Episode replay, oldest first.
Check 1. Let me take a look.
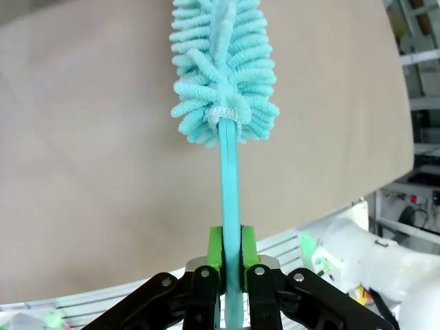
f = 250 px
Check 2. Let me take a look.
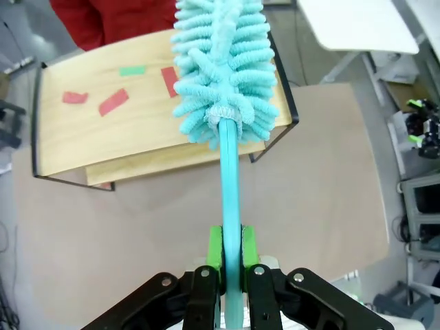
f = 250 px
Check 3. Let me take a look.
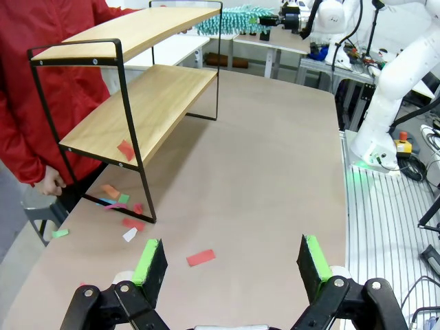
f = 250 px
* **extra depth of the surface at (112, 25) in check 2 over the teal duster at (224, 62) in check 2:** 15.3 inches
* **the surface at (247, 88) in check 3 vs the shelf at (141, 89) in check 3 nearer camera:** the shelf at (141, 89) in check 3
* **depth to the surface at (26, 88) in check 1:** 9.5 inches
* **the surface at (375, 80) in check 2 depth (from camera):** 67.6 inches
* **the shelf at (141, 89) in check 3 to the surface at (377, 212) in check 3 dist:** 31.1 inches
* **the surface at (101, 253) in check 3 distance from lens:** 16.9 inches
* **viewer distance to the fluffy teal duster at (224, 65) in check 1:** 5.0 inches
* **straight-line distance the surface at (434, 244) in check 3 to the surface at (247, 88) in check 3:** 35.8 inches
